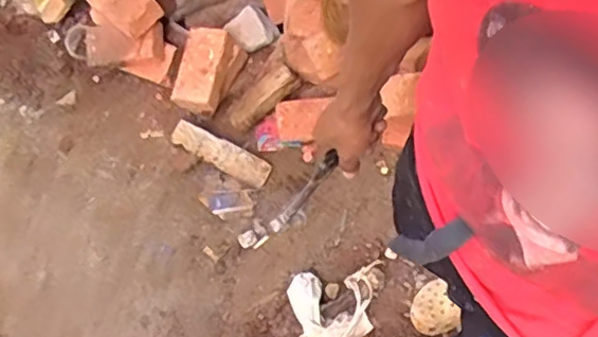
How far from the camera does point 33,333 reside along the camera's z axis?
1.449 meters

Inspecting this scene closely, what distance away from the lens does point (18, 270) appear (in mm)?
1484

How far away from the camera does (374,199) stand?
4.614 ft

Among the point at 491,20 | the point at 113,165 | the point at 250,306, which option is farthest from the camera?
the point at 113,165

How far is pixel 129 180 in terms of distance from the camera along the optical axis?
150.8 cm

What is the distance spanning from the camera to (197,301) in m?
1.390

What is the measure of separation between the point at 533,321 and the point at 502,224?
0.189m

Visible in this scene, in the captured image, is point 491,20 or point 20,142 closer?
point 491,20

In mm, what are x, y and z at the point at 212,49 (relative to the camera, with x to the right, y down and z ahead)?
(-186, -259, 1439)

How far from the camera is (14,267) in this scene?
148.8cm

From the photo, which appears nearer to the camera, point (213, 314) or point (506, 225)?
point (506, 225)

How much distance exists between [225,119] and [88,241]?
0.404m

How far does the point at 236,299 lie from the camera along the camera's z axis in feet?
4.518

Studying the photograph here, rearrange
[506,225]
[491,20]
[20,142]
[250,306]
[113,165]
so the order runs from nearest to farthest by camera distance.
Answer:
[491,20] → [506,225] → [250,306] → [113,165] → [20,142]

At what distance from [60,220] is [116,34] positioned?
0.440 m

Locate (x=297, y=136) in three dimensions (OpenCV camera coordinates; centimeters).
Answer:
(0.0, -7.4, 149.5)

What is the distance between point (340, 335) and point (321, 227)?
0.244 meters

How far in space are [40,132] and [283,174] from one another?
2.198 ft

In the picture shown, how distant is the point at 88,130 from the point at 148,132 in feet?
0.455

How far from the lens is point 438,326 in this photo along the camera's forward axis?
1.234 meters

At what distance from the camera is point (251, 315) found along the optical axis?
1.354 m

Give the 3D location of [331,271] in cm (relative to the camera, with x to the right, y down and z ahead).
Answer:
(7.3, 22.6, 139.0)

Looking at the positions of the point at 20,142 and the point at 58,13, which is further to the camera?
the point at 20,142
